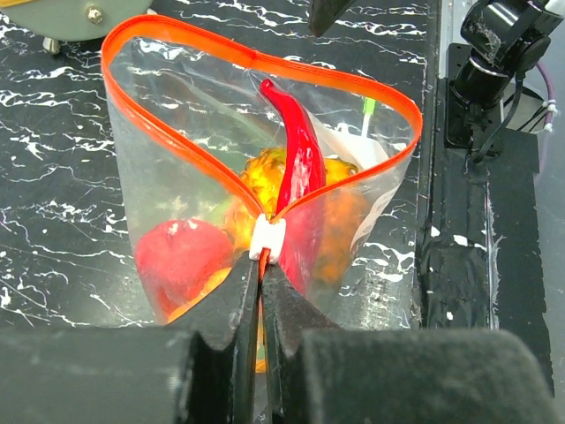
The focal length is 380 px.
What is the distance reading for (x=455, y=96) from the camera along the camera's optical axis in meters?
0.53

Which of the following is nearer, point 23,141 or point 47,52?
point 23,141

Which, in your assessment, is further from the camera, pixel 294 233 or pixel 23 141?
pixel 23 141

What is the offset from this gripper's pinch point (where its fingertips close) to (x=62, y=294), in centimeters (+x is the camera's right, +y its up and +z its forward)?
(-22.2, -6.7, 23.8)

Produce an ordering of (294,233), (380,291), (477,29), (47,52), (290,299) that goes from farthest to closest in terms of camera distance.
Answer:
(47,52) > (477,29) > (380,291) > (294,233) > (290,299)

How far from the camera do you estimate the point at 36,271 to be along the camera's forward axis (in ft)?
1.30

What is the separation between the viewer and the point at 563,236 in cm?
43.8

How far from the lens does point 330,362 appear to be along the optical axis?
0.03 metres

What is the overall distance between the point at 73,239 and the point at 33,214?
65 millimetres

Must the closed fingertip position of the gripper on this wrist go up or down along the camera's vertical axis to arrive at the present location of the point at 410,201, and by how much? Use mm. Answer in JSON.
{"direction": "up", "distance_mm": 32}

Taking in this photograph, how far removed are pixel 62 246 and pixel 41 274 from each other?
3.6cm

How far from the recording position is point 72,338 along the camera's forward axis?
0.108ft

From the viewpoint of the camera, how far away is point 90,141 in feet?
1.59

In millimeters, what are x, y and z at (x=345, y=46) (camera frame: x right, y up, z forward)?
(96, 253, 589)

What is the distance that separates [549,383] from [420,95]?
1.221 feet

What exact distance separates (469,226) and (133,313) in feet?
1.24

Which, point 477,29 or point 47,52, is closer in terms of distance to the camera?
point 477,29

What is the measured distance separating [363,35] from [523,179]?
1.036 feet

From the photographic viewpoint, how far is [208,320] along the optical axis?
0.08 metres

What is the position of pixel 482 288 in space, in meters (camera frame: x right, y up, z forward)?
(0.209, -0.080, 0.407)

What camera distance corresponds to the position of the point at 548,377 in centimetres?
36.3

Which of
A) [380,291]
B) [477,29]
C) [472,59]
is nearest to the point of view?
[380,291]

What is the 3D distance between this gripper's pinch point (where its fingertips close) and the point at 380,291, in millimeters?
283

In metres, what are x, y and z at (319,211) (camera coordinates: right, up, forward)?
(0.014, 0.000, 0.153)

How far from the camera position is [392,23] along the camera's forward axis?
2.025ft

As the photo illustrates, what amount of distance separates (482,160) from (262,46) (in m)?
0.35

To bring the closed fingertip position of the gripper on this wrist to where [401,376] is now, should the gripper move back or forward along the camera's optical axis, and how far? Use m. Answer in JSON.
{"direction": "back", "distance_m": 0.117}
